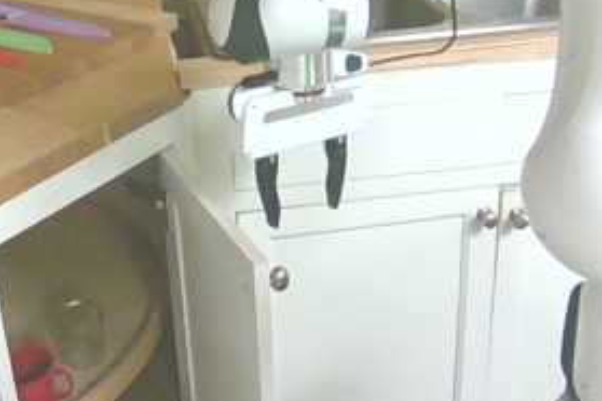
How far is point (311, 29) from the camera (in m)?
0.88
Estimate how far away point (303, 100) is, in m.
1.02
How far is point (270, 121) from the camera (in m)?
1.00
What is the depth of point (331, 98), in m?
1.04
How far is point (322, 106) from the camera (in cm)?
103.5
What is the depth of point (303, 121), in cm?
102.1
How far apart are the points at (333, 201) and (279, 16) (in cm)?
32.1
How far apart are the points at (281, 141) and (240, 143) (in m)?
0.06
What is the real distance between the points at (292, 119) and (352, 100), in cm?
9.4
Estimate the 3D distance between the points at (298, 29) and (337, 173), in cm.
27.3
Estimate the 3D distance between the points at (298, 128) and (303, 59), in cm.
9.0
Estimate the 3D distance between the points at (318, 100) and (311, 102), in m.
0.01
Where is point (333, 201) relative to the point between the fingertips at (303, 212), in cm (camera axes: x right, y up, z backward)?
4.0, 1.2, -1.0
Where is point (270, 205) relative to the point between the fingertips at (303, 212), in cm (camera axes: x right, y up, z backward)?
-4.3, 1.2, 3.1
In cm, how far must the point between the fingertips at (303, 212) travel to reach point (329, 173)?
5.9
